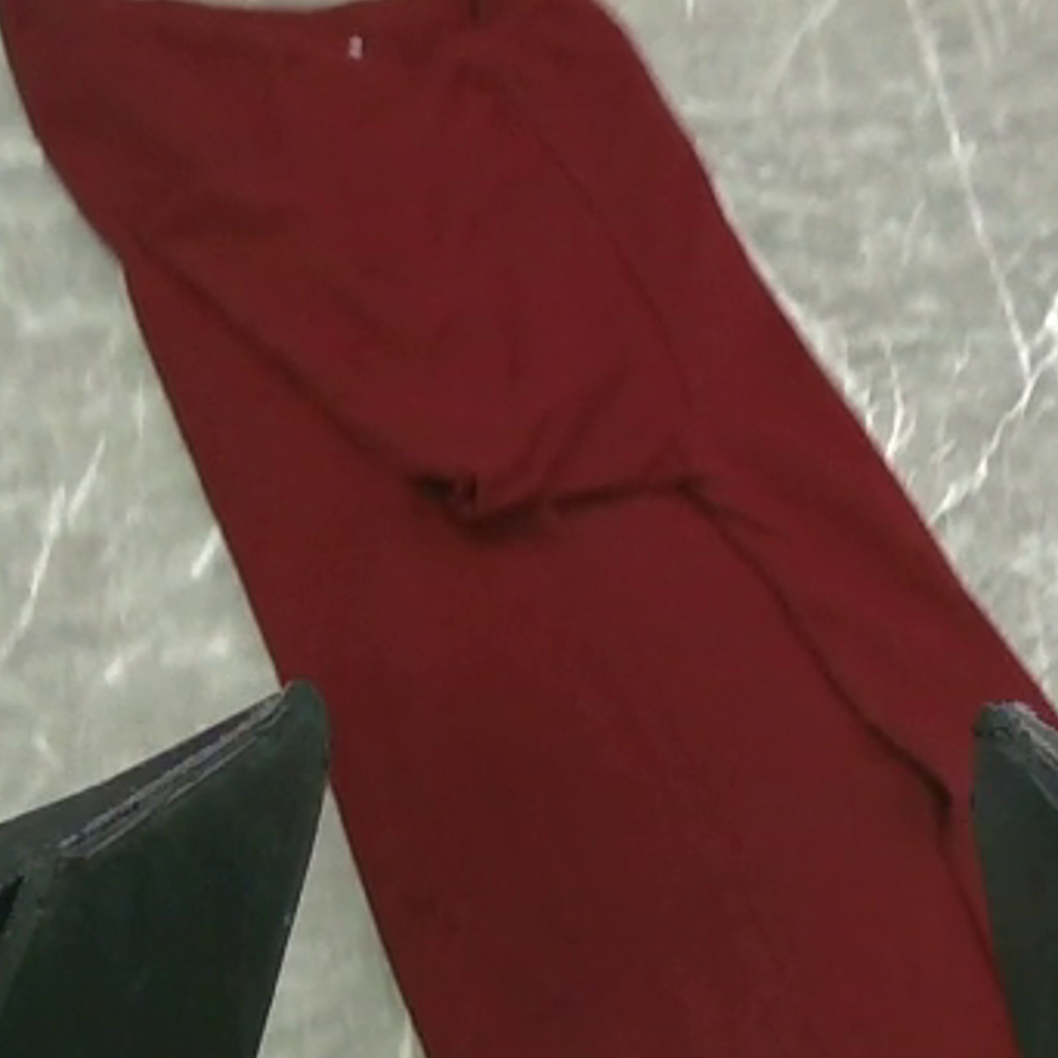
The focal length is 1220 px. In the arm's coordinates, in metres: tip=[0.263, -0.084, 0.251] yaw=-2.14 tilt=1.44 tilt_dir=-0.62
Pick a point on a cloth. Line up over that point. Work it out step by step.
Cloth: pixel (651, 660)
Going straight down, the gripper lands at: (375, 1054)
Error right in the image: about 0.075 m
Error up in the image: about 0.138 m
Image right, in the arm's axes = (cos(yaw), sin(yaw)) = (cos(-2.14), sin(-2.14)) = (-0.539, -0.842)
Image up, in the arm's axes = (-sin(yaw), cos(yaw)) = (0.842, -0.539)
Move = error right * image right + error up * image up = 0.075 * (-0.539, -0.842) + 0.138 * (0.842, -0.539) = (0.076, -0.138) m
New position = tip + move = (0.263, -0.084) + (0.076, -0.138) = (0.339, -0.222) m
Distance to move = sqrt(0.076^2 + (-0.138)^2) = 0.158 m
Lined up already (within 0.02 m)? 0.158 >= 0.02, so no
